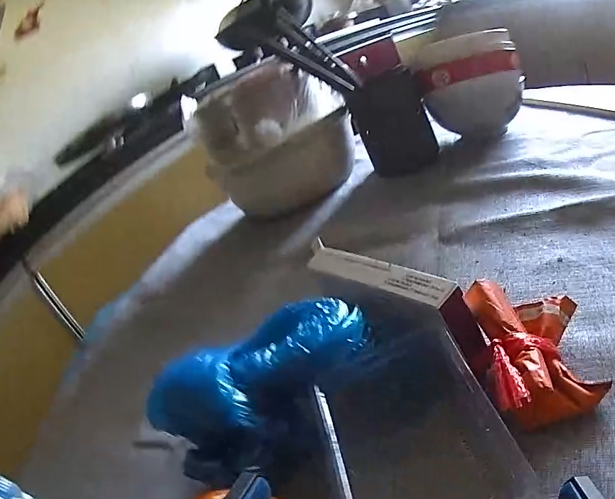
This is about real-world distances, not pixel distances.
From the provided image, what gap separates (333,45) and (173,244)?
66.2cm

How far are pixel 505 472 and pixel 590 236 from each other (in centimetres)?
16.5

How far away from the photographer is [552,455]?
130 millimetres

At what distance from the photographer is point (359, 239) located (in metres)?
0.352

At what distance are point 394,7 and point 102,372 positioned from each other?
5.602 ft

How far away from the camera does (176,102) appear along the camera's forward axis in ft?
2.665

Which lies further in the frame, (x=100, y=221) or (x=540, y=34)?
(x=540, y=34)

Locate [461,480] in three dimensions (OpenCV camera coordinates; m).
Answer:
(0.057, 0.087, 0.141)

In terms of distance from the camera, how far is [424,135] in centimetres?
43.5

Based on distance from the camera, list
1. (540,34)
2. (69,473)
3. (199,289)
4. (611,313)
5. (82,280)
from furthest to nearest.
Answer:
(540,34) > (82,280) > (199,289) > (69,473) > (611,313)

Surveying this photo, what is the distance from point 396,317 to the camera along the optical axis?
0.624 feet

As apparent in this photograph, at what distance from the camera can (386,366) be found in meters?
0.178

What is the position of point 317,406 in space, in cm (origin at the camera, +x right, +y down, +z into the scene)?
(0.3, 6.4, 17.2)

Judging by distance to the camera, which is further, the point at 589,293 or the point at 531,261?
the point at 531,261

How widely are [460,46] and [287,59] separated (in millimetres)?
171

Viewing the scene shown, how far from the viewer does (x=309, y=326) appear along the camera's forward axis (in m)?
0.185

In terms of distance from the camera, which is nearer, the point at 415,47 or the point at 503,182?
the point at 503,182

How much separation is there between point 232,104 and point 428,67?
202mm

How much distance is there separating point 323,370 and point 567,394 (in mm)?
98

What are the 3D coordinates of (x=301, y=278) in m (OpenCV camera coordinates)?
(-0.005, 0.023, 0.340)

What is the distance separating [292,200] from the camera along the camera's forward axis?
0.474m

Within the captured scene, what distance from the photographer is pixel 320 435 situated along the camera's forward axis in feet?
0.568

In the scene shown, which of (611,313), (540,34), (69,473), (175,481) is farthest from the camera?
(540,34)
